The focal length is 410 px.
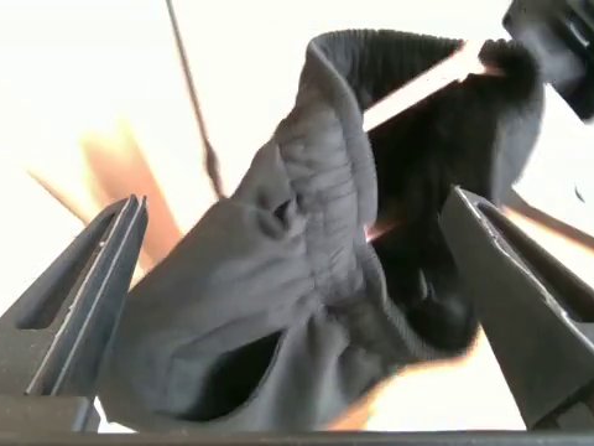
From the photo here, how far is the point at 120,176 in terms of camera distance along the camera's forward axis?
0.872m

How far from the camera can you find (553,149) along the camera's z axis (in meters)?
1.342

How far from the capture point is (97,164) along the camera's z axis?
810 mm

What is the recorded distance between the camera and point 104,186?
0.850 m

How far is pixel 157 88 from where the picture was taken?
814 millimetres

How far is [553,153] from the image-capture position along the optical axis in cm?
135.0

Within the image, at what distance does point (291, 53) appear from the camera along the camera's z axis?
40.70 inches
